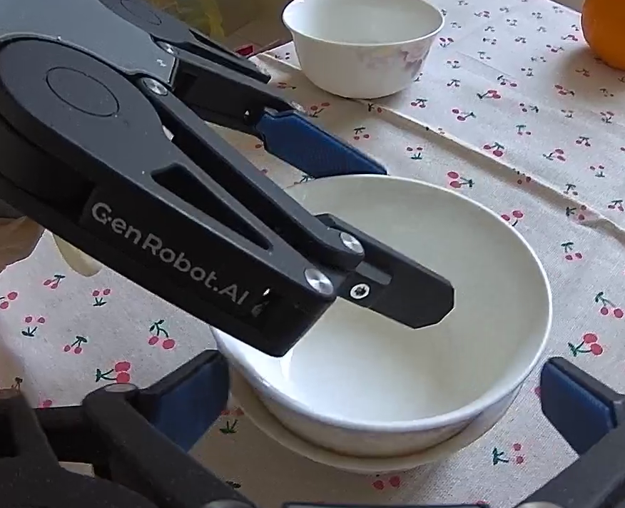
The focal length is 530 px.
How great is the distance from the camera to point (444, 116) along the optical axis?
13.71 inches

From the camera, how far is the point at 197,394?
0.12 m

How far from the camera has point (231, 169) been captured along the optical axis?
115 millimetres

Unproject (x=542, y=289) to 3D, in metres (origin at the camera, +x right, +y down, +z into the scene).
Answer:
(0.068, 0.011, 0.147)

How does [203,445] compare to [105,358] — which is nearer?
[203,445]

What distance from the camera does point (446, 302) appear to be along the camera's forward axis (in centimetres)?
14.5

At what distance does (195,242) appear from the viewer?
9.1 centimetres

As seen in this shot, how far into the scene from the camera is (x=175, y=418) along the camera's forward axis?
0.354ft

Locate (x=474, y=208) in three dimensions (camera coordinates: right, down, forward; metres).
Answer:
(0.056, -0.016, 0.177)

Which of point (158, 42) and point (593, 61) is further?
point (593, 61)

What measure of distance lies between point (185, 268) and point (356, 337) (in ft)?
0.33

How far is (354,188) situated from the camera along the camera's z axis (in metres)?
0.20

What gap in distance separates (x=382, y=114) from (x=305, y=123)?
0.17 metres

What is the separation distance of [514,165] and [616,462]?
0.27 m

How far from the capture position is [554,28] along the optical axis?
44.3cm

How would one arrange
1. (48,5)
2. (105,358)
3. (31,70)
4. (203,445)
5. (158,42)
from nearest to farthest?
1. (31,70)
2. (48,5)
3. (158,42)
4. (203,445)
5. (105,358)

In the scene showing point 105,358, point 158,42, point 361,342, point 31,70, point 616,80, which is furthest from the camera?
point 616,80

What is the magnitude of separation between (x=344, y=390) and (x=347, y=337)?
0.02m

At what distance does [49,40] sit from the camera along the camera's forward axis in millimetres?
105

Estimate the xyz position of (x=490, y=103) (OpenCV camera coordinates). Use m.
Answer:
(0.127, -0.110, 0.358)

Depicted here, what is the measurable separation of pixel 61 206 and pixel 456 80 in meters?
0.35

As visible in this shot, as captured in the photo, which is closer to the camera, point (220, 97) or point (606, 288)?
point (220, 97)
